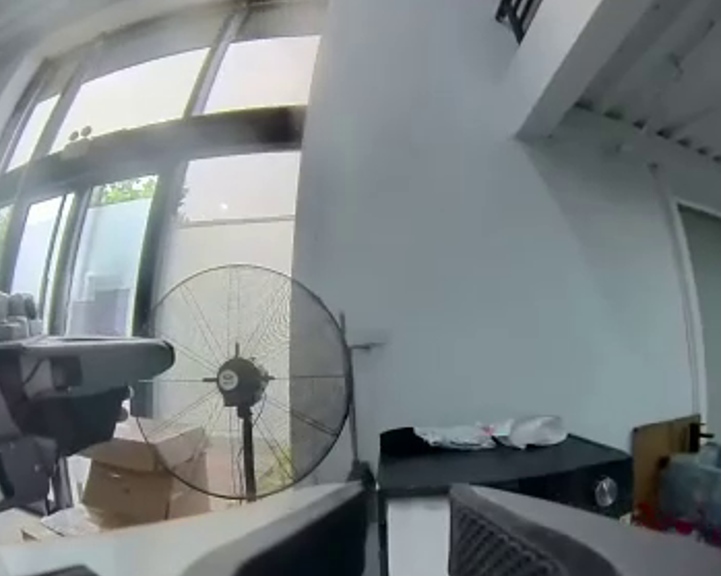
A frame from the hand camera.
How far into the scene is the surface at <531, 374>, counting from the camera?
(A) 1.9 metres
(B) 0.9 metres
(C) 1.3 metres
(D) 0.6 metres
C
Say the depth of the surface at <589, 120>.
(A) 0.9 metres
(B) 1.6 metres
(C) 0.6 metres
B
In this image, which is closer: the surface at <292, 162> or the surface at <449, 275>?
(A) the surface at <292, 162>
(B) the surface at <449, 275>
B
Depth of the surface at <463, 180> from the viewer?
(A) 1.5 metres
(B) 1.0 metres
A
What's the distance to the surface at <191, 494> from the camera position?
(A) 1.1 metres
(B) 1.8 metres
A
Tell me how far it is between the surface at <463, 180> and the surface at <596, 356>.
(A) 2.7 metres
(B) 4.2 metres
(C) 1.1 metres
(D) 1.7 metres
C
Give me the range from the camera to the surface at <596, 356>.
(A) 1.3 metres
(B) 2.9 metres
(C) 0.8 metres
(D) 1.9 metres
A
